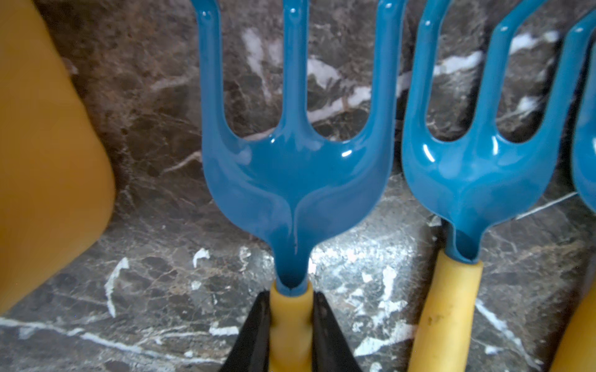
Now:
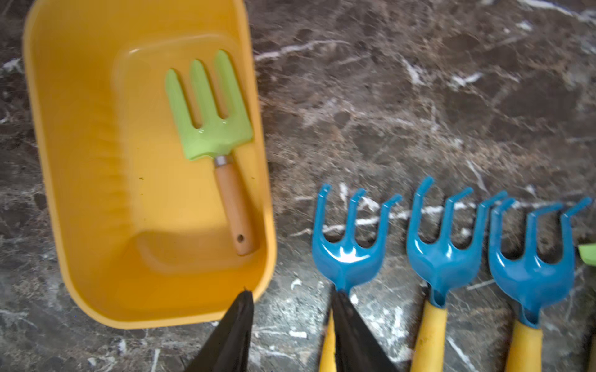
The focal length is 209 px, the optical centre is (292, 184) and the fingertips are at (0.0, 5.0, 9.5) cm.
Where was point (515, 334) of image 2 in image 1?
[590, 279]
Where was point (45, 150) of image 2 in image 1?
out of view
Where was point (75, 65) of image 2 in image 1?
out of view
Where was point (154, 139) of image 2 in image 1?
out of view
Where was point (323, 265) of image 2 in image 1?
[244, 208]
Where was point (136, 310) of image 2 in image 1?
out of view
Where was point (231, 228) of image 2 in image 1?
out of view
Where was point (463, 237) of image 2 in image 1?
[521, 118]
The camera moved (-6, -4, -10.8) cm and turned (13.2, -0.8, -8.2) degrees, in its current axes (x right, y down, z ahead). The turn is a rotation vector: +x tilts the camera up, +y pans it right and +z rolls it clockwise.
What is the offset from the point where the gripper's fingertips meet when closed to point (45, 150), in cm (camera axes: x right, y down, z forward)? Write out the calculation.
Match in image 1: out of view, so can't triangulate
Depth ≈ 14.6 cm
Right of the camera ≈ -17.3 cm
Down from the camera ≈ -2.2 cm
Offset = (right, down, depth) - fingertips = (-17.3, -2.2, 14.6) - (0.0, 5.0, 9.5) = (-17.3, -7.2, 5.1) cm
Would the fingertips close on that exact spot? no
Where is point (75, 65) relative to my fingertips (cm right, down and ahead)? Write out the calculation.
Match in image 1: out of view, so can't triangulate
Depth ≈ 17.3 cm
Right of the camera ≈ -18.0 cm
Down from the camera ≈ -9.3 cm
Offset = (right, down, depth) - fingertips = (-18.0, -9.3, 17.3) - (0.0, 5.0, 9.5) = (-18.0, -14.3, 7.8) cm
Would the fingertips close on that exact spot? no
